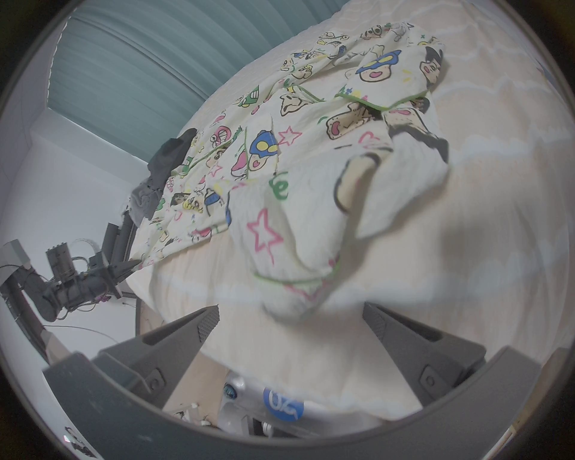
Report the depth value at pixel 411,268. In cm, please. Somewhere near 6.5 centimeters.
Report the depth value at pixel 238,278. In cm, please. Somewhere near 13.0 centimeters.
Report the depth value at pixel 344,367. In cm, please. Somewhere near 6.9 centimeters.
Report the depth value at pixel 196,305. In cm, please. Somewhere near 15.8 centimeters.
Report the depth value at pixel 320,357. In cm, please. Somewhere near 7.8 centimeters.
